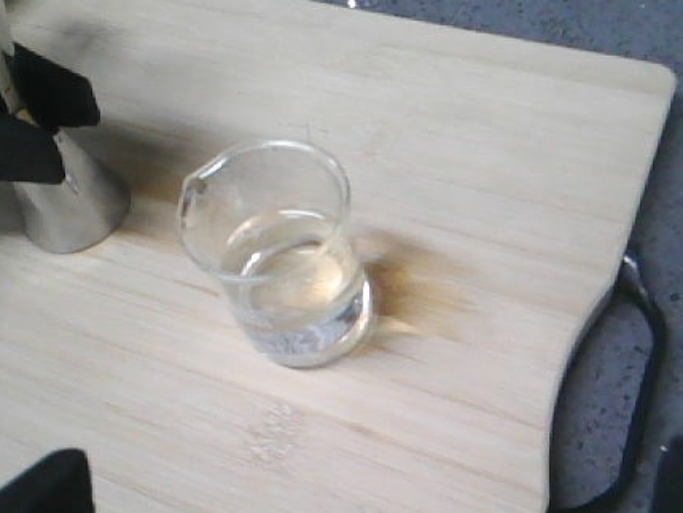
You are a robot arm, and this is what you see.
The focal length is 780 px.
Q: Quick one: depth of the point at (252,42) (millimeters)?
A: roughly 345 millimeters
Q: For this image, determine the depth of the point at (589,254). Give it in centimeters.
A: roughly 25.9 centimeters
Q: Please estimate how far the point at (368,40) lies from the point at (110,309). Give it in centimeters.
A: roughly 15.3 centimeters
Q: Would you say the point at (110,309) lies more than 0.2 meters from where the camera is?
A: yes
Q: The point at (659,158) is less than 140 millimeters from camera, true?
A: no
